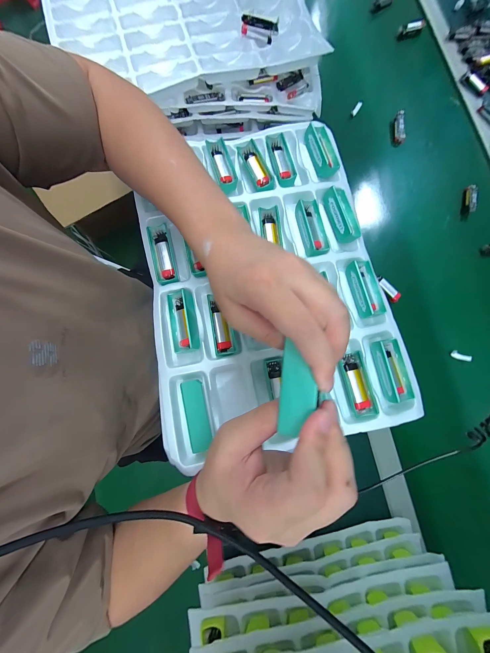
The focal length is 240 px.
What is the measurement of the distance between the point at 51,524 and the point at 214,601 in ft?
0.723

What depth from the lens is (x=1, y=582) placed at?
0.565ft

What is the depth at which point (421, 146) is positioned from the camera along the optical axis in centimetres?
56.1

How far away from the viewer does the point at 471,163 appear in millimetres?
554

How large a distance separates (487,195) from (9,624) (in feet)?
3.013

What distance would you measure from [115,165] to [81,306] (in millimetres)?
146

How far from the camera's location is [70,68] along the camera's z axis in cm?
22.2

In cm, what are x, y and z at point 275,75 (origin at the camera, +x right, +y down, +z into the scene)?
(5.6, -46.2, 44.3)

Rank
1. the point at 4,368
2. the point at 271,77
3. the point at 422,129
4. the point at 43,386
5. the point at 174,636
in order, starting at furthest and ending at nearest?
1. the point at 174,636
2. the point at 422,129
3. the point at 271,77
4. the point at 43,386
5. the point at 4,368

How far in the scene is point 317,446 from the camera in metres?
0.138

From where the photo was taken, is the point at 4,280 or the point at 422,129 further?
the point at 422,129

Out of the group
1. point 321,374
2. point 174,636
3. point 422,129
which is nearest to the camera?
point 321,374

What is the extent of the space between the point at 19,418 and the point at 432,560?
0.476 m

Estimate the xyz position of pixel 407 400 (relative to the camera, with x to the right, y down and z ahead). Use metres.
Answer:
(0.209, 0.095, 0.310)

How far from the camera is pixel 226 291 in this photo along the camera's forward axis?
0.181 m

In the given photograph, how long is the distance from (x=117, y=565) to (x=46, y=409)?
0.631ft

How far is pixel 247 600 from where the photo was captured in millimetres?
288

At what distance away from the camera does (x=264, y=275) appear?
0.155m

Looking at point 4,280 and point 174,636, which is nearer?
point 4,280

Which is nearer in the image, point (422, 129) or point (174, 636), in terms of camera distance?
point (422, 129)

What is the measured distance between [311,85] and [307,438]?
0.646 m

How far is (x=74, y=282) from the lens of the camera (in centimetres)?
22.5

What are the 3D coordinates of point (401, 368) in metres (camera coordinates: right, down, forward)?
(0.203, 0.054, 0.312)
